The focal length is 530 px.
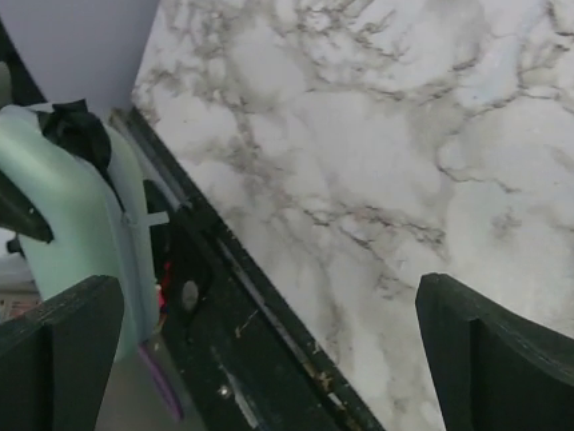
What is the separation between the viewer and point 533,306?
249mm

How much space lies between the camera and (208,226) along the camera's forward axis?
0.507m

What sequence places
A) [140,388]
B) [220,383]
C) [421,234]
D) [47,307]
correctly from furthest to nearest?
1. [140,388]
2. [220,383]
3. [421,234]
4. [47,307]

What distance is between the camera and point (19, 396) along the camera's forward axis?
0.093 meters

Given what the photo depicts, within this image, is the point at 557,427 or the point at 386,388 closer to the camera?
the point at 557,427

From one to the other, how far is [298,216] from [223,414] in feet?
0.608

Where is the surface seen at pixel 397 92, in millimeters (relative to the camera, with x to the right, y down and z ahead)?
(70, -78, 332)

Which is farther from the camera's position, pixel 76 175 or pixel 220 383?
pixel 220 383

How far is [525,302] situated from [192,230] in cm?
34.6

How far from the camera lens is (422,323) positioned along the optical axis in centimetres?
14.6

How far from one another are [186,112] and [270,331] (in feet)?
0.908

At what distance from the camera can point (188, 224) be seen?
1.752 ft

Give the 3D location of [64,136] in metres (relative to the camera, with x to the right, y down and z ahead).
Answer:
(-0.095, -0.034, 0.224)

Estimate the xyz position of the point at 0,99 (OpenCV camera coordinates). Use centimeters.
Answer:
(-14.5, -5.9, 26.4)

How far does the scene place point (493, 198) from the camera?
10.68 inches

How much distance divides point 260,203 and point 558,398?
37.3 centimetres

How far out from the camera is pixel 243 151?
471 mm

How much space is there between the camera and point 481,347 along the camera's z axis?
100 millimetres

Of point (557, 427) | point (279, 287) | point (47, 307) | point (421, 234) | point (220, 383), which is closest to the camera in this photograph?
point (557, 427)

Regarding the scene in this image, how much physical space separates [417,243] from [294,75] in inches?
7.33

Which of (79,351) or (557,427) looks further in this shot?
(79,351)

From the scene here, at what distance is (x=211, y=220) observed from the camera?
1.650 feet

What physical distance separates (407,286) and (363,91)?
0.136m
